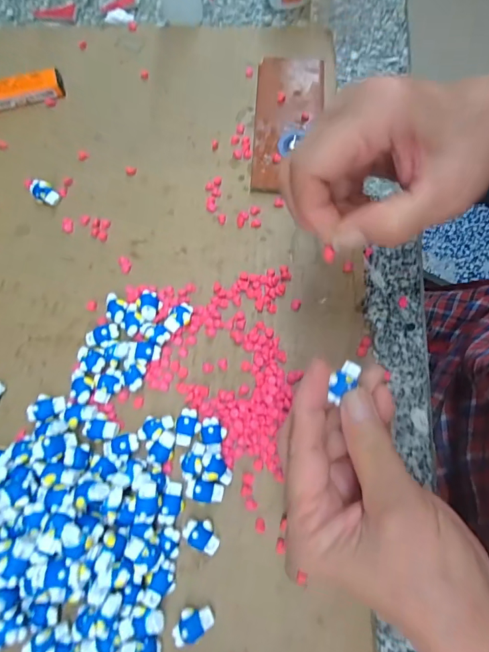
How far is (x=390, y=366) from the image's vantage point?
265 millimetres

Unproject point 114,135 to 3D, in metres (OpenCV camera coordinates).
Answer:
(-0.106, -0.160, 0.338)

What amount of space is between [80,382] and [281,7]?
0.387m

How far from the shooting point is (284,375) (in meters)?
0.264

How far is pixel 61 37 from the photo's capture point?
375 millimetres

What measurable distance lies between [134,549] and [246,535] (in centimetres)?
6.3

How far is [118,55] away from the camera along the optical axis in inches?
14.26

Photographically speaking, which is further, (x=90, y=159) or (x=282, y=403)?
(x=90, y=159)

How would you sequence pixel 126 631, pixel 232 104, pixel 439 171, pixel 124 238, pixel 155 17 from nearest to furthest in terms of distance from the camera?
pixel 439 171 < pixel 126 631 < pixel 124 238 < pixel 232 104 < pixel 155 17

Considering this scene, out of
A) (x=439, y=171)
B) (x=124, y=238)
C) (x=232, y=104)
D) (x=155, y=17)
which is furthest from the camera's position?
(x=155, y=17)

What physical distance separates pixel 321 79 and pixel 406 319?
0.731 feet

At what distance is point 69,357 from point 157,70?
10.36 inches

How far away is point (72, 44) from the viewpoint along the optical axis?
370 mm

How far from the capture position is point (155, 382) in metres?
0.272

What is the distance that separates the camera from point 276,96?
1.068 ft

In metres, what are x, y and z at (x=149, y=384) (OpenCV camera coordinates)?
(-0.061, 0.039, 0.272)

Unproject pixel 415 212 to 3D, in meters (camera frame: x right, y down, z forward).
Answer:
(0.080, -0.053, 0.173)

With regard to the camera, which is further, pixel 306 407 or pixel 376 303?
pixel 376 303

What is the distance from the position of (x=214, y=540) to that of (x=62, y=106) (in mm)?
361

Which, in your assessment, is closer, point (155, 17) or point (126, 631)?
point (126, 631)

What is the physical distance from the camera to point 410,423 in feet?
0.829

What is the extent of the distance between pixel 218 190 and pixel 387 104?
0.173 meters

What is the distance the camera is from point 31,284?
0.983 feet
